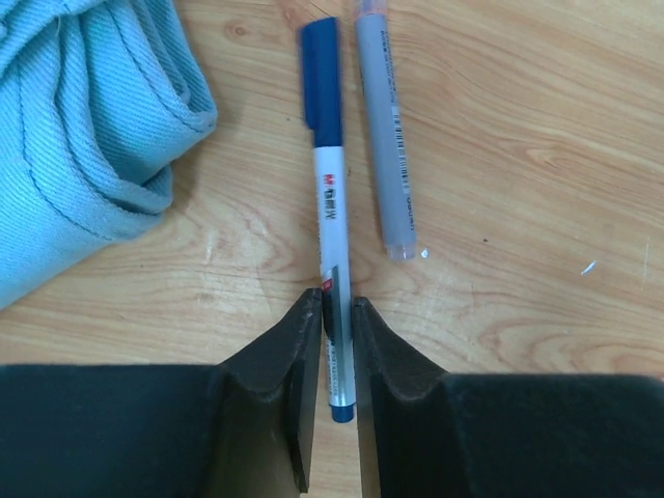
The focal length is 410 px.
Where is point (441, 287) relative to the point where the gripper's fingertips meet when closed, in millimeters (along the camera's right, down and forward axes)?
(40, -5, 4)

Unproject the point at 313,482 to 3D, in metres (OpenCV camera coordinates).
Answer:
(-0.010, 0.093, 0.163)

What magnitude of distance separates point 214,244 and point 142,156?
42 millimetres

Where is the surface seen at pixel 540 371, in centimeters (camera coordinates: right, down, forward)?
(8.2, 4.9, 16.5)

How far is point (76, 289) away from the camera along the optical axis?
0.485ft

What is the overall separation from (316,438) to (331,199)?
0.311ft

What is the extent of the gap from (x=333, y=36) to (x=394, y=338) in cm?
9.8

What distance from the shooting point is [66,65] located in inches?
4.20

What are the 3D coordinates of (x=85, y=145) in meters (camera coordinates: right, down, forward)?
(-0.064, -0.027, 0.102)

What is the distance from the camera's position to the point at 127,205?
0.116m

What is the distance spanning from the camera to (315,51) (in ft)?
0.430

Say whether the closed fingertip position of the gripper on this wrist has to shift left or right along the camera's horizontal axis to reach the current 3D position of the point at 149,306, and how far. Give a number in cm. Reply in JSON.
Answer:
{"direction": "left", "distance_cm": 6.9}

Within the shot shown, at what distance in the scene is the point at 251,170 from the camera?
0.144m

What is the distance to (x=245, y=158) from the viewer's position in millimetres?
144

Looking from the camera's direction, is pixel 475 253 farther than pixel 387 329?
Yes

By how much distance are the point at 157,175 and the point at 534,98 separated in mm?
133

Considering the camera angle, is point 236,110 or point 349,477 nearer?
point 236,110

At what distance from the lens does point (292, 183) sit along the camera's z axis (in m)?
0.146

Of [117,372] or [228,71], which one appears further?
[228,71]

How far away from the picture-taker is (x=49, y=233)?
111 mm

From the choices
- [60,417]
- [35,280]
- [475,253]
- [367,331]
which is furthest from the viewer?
[475,253]

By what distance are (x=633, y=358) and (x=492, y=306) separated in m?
0.063

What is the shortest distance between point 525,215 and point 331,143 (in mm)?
77

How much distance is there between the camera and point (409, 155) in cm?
14.6

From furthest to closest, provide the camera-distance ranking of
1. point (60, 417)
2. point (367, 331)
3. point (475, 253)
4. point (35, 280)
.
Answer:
1. point (475, 253)
2. point (35, 280)
3. point (367, 331)
4. point (60, 417)

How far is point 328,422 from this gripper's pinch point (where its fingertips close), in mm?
50

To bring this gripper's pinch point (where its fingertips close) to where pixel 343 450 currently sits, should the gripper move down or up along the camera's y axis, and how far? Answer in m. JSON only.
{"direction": "down", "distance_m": 0.061}
